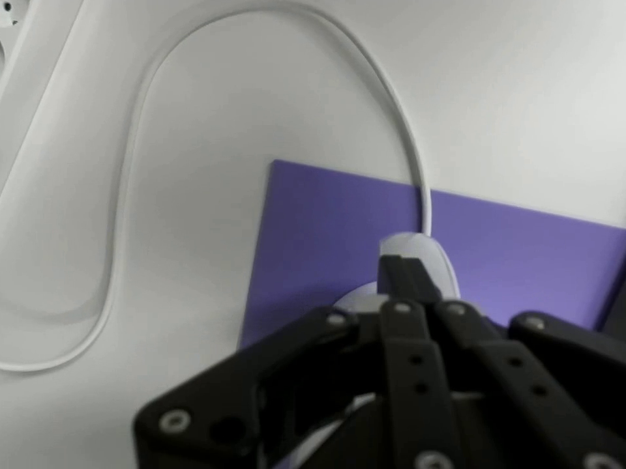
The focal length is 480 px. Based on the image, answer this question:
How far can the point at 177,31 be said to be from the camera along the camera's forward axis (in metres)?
0.333

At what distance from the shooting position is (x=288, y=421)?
10.7cm

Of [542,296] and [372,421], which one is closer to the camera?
[372,421]

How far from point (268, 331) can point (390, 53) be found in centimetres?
21.8

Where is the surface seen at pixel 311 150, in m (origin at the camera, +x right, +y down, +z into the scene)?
(-0.001, -0.059, 0.337)

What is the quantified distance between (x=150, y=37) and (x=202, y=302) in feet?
0.637

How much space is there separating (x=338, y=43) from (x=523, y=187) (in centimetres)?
16.0

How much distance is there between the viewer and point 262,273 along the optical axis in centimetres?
35.6

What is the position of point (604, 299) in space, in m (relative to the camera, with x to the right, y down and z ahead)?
(0.203, 0.045, 0.332)

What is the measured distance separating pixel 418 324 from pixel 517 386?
33 mm

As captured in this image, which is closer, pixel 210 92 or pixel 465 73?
pixel 465 73

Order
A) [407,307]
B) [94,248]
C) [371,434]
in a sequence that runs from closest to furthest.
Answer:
[371,434] < [407,307] < [94,248]

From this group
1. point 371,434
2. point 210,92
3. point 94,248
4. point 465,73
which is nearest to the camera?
point 371,434

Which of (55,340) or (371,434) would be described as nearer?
(371,434)

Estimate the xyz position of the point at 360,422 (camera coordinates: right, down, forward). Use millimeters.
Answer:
(9, 35, 89)

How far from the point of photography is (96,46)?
341 millimetres

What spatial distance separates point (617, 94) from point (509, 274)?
0.136m

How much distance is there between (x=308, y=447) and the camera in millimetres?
113

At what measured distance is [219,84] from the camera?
0.336 m

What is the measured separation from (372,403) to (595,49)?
311 millimetres

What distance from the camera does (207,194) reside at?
350mm

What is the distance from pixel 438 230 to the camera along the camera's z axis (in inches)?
13.25

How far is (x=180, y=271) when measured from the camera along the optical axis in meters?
0.363
